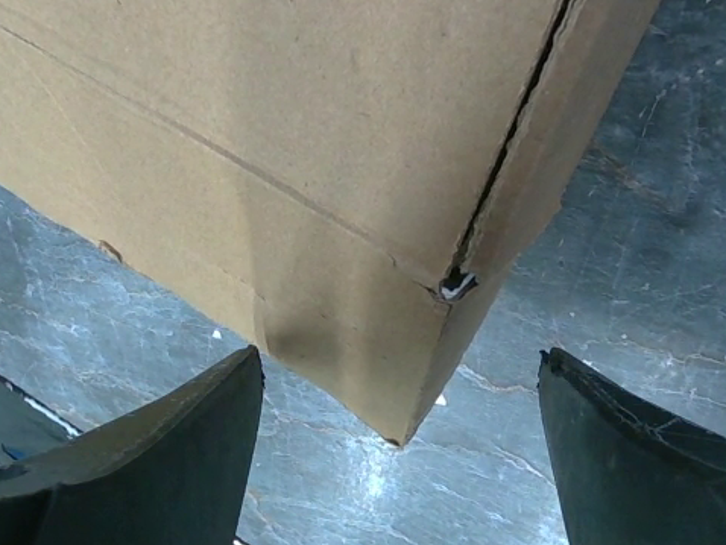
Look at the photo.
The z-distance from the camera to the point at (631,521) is 86 mm.
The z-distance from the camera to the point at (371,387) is 132 mm.
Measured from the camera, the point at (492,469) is 199 mm away.
